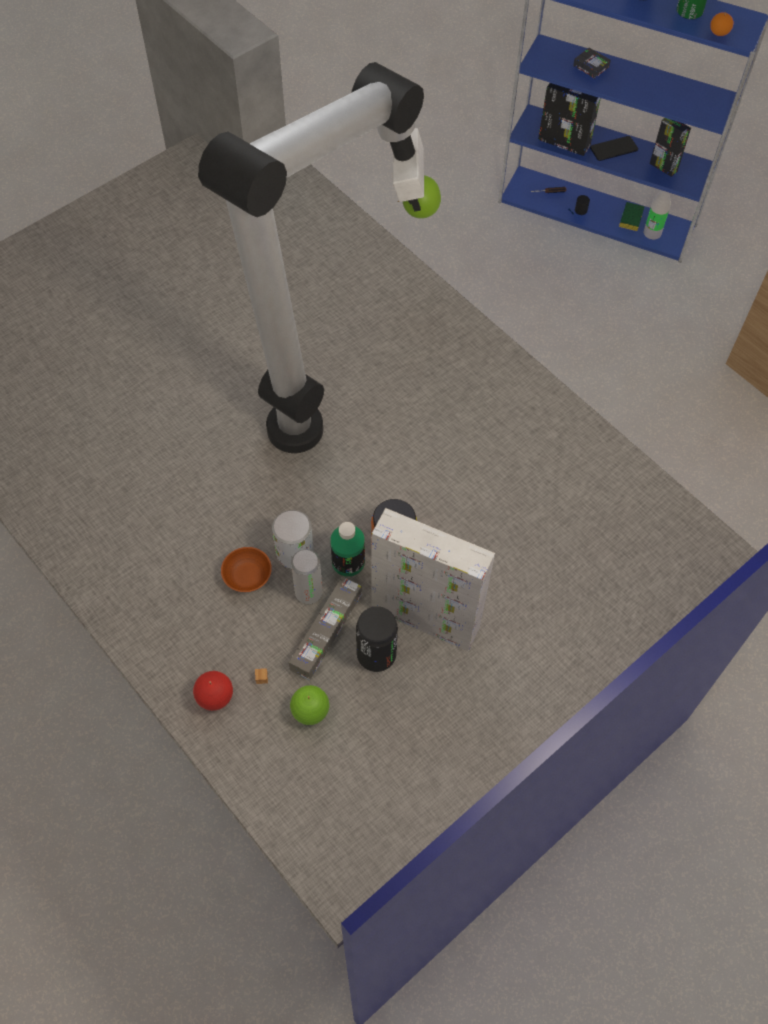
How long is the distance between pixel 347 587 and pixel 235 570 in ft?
0.749

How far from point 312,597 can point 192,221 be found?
1043mm

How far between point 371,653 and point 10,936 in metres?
1.309

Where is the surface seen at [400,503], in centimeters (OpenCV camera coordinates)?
(3.1, -1.6, 210.2)

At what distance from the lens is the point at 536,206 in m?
3.797

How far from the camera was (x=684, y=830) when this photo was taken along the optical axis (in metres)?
2.767

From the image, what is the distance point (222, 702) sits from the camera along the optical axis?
6.517 ft

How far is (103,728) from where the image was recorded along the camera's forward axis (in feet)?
9.456

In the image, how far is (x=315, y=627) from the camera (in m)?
2.067

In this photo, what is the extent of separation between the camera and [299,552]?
2.038 m

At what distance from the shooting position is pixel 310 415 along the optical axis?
2229mm

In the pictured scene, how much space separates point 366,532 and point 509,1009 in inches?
47.34

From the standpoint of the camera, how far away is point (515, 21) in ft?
14.132

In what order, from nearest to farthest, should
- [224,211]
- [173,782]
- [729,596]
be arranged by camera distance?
[729,596] < [224,211] < [173,782]

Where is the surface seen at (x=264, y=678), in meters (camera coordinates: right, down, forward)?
(-0.219, 0.305, 2.035)

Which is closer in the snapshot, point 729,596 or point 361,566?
point 729,596

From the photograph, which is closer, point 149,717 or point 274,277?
point 274,277
